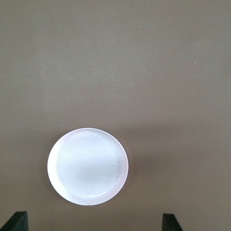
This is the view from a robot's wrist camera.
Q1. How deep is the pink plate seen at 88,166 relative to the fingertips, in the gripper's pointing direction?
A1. around 37.6 cm

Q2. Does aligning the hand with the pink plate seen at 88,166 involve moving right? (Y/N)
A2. N

